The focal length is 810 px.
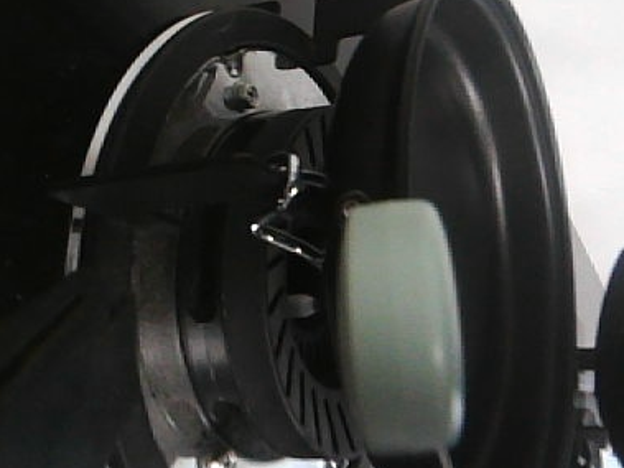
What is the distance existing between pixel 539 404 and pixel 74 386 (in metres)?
0.223

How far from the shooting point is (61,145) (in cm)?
20.8

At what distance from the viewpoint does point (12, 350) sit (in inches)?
3.37

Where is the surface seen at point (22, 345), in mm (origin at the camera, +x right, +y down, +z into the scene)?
(-29, 11, 87)

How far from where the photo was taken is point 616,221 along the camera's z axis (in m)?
0.810

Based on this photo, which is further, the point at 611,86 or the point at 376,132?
the point at 611,86

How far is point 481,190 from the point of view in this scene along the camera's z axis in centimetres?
29.1

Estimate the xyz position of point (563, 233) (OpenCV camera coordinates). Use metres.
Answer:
(0.097, 0.000, 0.306)

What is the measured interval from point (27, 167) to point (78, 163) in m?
0.016

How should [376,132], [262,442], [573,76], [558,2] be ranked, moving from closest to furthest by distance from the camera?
[376,132], [262,442], [558,2], [573,76]

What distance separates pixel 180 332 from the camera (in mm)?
223

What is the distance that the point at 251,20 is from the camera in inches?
10.22

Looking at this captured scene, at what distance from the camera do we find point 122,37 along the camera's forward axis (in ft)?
0.747

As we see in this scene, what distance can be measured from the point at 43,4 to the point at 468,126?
0.474ft

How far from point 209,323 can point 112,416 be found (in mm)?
119

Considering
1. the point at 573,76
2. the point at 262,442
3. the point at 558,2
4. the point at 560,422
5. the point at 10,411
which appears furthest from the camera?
the point at 573,76

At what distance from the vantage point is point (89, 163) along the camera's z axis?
19.9 centimetres

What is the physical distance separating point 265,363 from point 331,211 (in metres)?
0.059

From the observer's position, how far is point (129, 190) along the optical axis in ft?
0.573

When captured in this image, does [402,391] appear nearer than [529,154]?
Yes

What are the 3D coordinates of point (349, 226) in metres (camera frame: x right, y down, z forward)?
(0.005, -0.001, 0.101)

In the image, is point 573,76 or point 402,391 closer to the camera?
point 402,391

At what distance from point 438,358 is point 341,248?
0.017 meters
